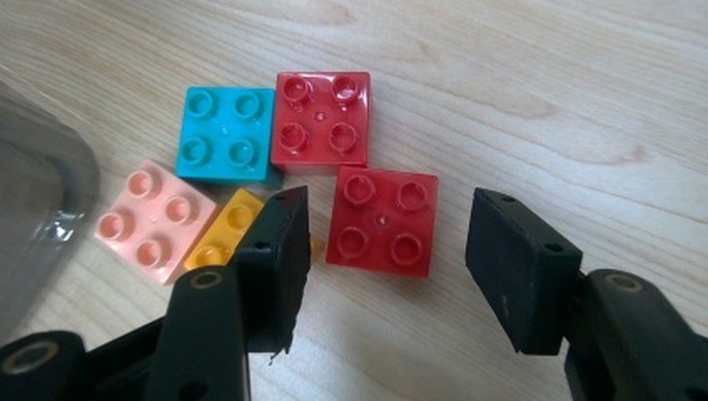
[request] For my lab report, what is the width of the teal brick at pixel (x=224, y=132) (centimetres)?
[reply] about 3.1cm
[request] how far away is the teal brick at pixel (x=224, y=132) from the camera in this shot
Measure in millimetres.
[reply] about 121mm
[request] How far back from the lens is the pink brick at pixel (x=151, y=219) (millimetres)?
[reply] about 118mm
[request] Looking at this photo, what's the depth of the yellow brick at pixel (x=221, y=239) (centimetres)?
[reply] about 11.5cm
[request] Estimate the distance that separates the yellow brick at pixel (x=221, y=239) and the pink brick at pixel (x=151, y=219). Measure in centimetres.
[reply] about 2.5cm
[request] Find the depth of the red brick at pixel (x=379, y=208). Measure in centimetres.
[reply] about 10.9cm
